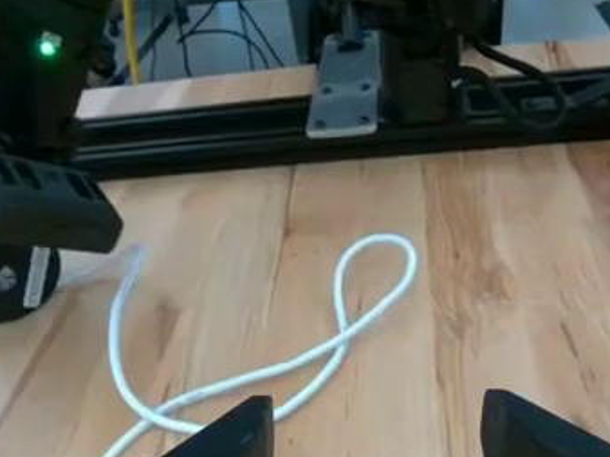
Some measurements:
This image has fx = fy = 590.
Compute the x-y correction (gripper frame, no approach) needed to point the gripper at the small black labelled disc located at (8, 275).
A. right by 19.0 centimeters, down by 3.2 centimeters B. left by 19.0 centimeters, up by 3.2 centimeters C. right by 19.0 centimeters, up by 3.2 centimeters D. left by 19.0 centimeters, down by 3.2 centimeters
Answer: D.
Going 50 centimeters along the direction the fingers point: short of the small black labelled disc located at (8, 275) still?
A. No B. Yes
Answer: A.
